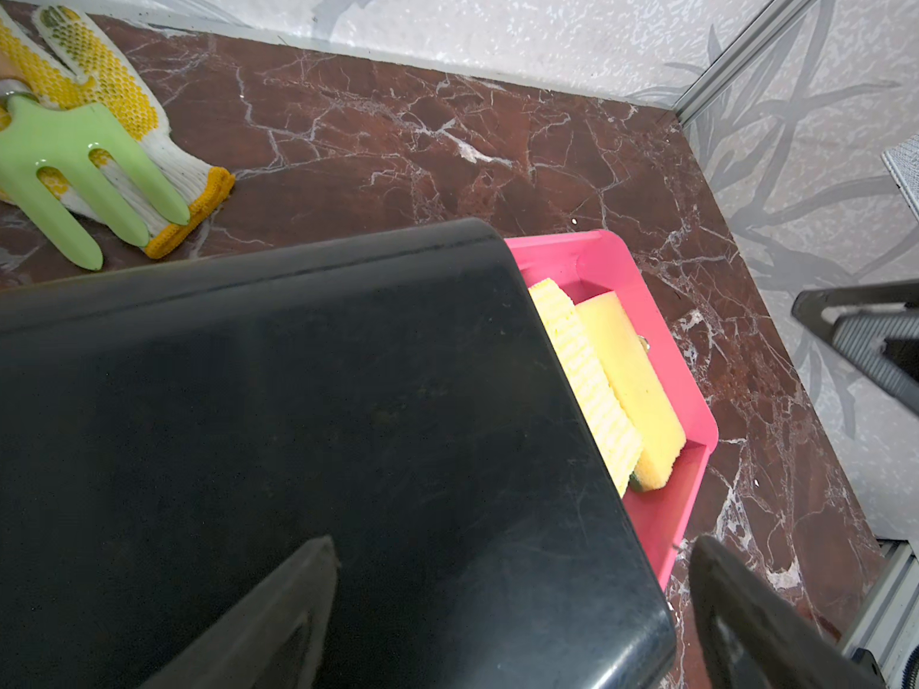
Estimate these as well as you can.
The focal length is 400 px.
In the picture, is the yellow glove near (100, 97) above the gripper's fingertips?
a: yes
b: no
a: yes
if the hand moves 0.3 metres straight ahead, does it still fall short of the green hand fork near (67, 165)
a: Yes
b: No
b: No
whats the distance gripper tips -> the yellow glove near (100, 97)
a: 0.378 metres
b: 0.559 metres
a: 0.378 metres
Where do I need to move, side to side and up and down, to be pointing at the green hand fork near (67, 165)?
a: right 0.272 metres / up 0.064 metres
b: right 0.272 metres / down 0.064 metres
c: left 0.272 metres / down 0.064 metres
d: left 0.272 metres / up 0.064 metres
d: left 0.272 metres / up 0.064 metres
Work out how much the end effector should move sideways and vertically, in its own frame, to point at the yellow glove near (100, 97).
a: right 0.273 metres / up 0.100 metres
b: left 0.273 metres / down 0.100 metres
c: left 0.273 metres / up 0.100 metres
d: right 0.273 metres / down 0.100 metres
c: left 0.273 metres / up 0.100 metres
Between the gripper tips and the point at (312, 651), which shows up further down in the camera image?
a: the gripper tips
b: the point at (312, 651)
b: the point at (312, 651)
